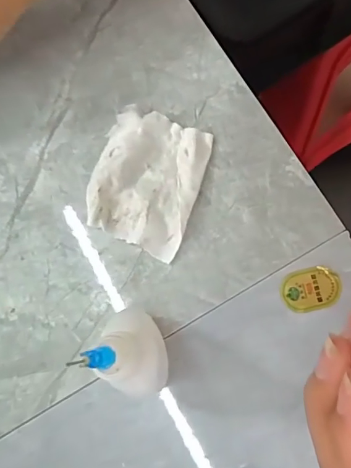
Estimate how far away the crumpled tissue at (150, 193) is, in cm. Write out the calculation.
Endpoints: (164, 114), (114, 237)
Real size: about 6.3 cm
Size in the image = sqrt((164 - 114)^2 + (237 - 114)^2) = 133 px
Focal length: about 430 px
Distance = focal length * real size / size in the image = 430 * 6.3 / 133 = 20.4 cm
